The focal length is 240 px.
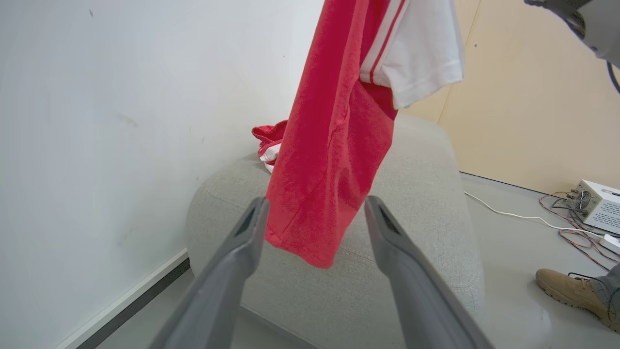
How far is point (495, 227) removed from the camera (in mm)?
1043

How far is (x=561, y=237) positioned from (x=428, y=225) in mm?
1127

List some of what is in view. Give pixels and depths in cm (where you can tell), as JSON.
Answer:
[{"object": "wall", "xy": [121, 121], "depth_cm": 40.6}, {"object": "white box", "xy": [597, 203]}, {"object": "crumpled red garment", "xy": [269, 137], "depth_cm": 50.1}, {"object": "seat", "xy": [421, 194], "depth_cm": 46.5}]

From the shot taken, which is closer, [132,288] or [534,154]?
[132,288]

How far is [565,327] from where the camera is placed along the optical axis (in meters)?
0.622

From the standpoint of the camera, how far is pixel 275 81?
31.68 inches

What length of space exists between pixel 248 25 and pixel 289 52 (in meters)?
0.237

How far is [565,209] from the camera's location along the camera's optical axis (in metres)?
1.250

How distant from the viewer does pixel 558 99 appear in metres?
1.177

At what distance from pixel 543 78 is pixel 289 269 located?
1.639 metres

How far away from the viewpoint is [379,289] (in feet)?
1.127

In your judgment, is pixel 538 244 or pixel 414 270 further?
pixel 538 244

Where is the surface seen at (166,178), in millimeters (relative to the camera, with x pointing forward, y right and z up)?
(527, -324, 17)

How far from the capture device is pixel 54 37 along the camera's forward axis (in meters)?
0.291

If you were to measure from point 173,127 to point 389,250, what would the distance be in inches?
21.82

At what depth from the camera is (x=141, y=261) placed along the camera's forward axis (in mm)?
526

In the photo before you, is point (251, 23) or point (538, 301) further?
point (538, 301)

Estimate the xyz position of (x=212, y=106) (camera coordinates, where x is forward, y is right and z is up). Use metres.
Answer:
(0.589, -0.244, 0.198)
